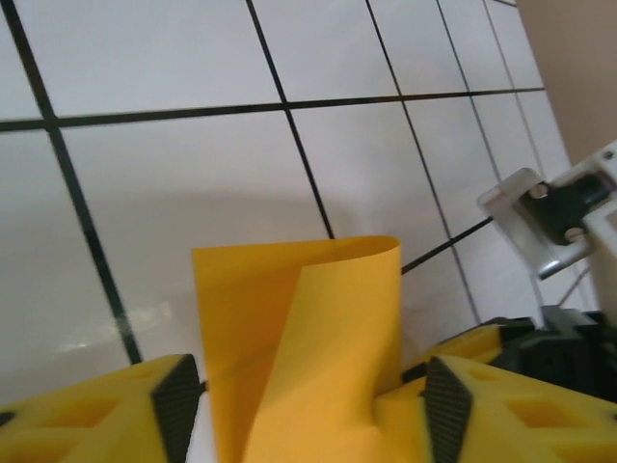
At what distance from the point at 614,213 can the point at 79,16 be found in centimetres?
19.8

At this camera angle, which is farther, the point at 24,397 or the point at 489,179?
the point at 489,179

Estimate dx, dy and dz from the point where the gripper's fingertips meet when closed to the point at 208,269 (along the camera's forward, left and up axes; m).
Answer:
(0.051, 0.039, 0.021)

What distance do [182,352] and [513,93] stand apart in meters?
0.389

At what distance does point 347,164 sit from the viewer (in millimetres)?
204

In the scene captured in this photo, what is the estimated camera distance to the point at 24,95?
11.9 centimetres

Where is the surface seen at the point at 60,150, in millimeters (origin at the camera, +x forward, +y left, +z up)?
(122, 80, 27)

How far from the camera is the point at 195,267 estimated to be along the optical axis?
14.2 cm

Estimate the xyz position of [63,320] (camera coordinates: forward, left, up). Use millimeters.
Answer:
(114, 73, -26)

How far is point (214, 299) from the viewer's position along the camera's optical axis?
14.4cm

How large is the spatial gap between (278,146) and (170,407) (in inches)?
4.99

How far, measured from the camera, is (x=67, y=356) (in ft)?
0.369

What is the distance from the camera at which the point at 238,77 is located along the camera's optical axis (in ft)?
0.563

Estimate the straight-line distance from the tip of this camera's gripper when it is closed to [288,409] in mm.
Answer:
61

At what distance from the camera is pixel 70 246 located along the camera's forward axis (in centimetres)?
11.9

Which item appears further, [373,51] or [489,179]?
[489,179]

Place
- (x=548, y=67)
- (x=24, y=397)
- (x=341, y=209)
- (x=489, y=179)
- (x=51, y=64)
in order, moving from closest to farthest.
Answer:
(x=24, y=397)
(x=51, y=64)
(x=341, y=209)
(x=489, y=179)
(x=548, y=67)

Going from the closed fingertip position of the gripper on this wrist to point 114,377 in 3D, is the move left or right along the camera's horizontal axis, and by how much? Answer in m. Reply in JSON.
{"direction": "left", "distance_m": 0.041}

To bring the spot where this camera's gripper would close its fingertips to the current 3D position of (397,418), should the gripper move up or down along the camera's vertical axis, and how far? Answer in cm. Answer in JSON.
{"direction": "down", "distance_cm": 4.1}

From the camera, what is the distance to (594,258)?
0.446 feet

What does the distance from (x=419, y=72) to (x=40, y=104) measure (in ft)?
0.770

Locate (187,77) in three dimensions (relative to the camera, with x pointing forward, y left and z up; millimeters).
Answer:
(156, 49, 64)

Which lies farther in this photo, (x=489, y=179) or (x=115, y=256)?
(x=489, y=179)

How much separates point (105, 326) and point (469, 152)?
27.0 cm

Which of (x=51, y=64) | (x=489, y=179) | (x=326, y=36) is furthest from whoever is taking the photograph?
(x=489, y=179)

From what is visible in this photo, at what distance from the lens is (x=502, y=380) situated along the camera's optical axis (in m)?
0.075

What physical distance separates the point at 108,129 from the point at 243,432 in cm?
12.0
